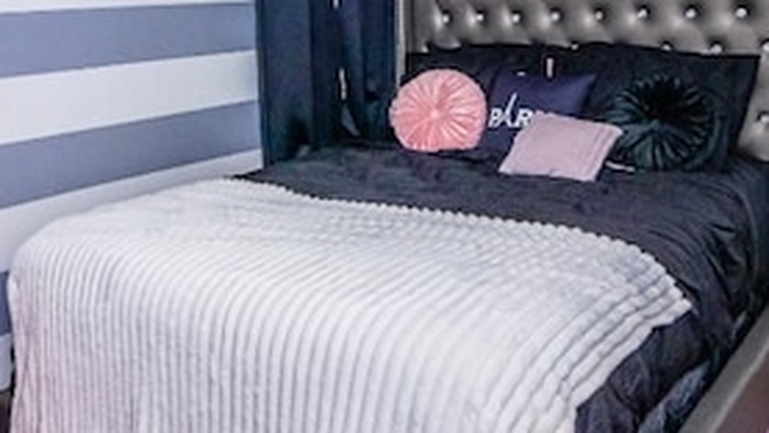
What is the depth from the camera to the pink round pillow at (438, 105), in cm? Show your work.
Opposite edges: (388, 111), (487, 111)
Physical size across the view ≈ 34.2 cm
Size in the image = 487 − 388 = 99 px
Focal length ≈ 880 px
Distance from the camera = focal length × physical size / size in the image = 880 × 34.2 / 99 = 304.0 cm
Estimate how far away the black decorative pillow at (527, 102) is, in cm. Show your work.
Opposite edges: (478, 147), (594, 75)
Physical size across the view ≈ 45.5 cm
Size in the image = √((594 − 478)² + (147 − 75)²) = 137 px
Distance from the camera = focal length × physical size / size in the image = 880 × 45.5 / 137 = 292.3 cm
